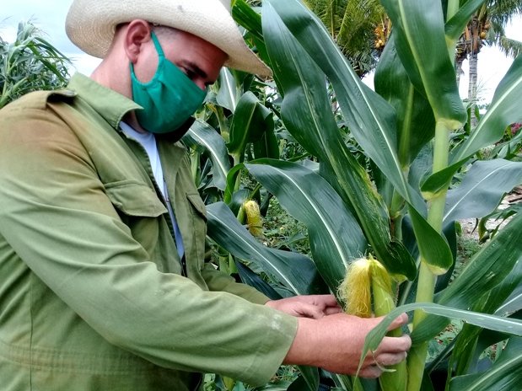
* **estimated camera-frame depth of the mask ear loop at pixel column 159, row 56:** 1173mm.
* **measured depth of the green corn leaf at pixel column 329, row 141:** 1102mm.
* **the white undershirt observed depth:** 1259mm.
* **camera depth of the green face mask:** 1206mm.
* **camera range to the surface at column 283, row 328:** 1001mm.
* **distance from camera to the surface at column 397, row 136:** 1137mm.
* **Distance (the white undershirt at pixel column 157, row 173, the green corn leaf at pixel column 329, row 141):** 320mm.
